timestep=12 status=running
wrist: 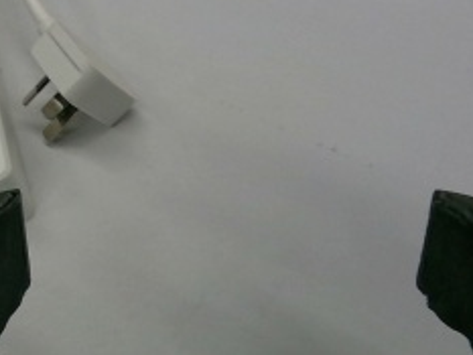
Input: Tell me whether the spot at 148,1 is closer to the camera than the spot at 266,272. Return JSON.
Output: {"answer": false}
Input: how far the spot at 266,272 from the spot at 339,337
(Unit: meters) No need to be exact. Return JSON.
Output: {"answer_m": 0.03}
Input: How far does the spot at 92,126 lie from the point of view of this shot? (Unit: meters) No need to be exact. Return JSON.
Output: {"answer_m": 0.18}
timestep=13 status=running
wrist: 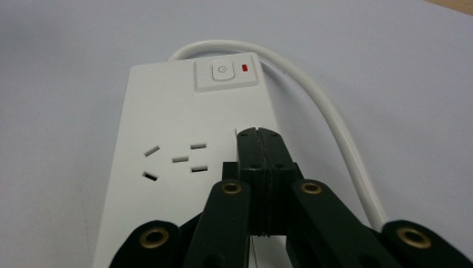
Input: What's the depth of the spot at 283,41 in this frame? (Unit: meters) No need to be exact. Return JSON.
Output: {"answer_m": 0.21}
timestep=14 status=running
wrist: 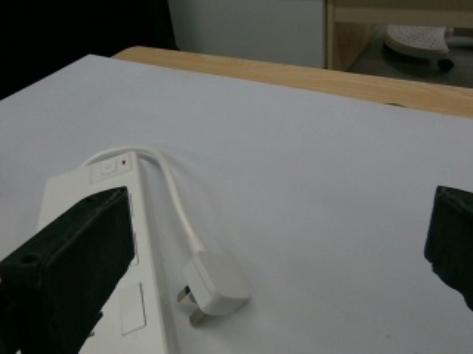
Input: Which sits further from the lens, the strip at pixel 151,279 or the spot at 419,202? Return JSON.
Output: {"answer": "spot at 419,202"}
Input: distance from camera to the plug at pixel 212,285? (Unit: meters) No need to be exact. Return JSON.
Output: {"answer_m": 0.18}
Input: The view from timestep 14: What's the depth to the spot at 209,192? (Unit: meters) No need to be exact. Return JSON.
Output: {"answer_m": 0.29}
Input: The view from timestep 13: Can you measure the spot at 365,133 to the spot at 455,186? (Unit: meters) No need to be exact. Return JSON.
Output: {"answer_m": 0.05}
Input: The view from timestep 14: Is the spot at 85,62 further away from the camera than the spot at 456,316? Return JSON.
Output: {"answer": true}
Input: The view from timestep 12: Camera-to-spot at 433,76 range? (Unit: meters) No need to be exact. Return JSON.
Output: {"answer_m": 0.21}
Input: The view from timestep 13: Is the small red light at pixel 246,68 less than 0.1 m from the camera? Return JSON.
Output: {"answer": false}
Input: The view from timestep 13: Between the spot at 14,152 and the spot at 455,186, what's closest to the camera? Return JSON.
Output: {"answer": "spot at 455,186"}
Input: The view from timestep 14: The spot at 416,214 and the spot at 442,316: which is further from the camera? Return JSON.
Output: {"answer": "spot at 416,214"}
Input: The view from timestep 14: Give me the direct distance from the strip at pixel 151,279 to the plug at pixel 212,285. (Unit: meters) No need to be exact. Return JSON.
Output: {"answer_m": 0.05}
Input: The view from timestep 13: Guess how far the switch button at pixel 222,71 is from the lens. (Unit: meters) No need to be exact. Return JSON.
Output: {"answer_m": 0.15}
